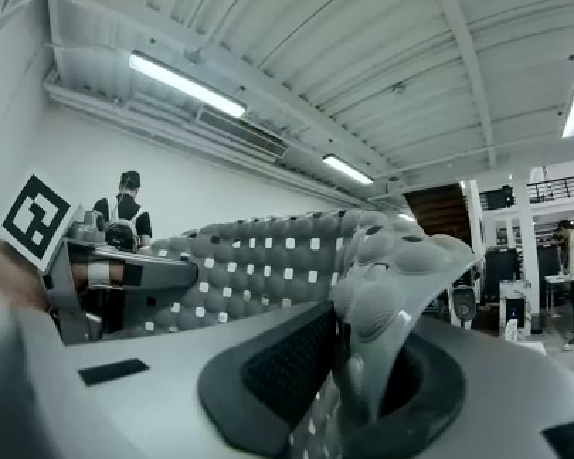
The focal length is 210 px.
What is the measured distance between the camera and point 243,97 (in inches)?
91.06

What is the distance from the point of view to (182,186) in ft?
9.55

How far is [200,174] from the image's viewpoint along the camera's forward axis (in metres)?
3.07

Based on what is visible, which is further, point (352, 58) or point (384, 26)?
point (352, 58)

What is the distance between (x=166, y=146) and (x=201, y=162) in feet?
1.79

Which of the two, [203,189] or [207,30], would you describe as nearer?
[207,30]

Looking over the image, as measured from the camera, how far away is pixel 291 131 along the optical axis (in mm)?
2807

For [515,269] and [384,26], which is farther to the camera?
[515,269]

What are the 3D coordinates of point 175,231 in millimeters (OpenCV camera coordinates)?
(-1480, 56, 2824)

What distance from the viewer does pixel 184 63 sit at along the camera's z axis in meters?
1.76

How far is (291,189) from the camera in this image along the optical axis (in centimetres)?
399.2

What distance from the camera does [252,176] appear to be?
3.56m

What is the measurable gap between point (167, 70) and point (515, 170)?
4518mm

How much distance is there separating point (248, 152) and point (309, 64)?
1656 mm

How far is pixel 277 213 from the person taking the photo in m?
3.78

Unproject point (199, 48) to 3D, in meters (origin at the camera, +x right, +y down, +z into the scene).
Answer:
(-0.855, -1.494, 1.468)

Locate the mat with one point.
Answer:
(255, 258)

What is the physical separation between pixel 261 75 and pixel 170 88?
3.401 feet
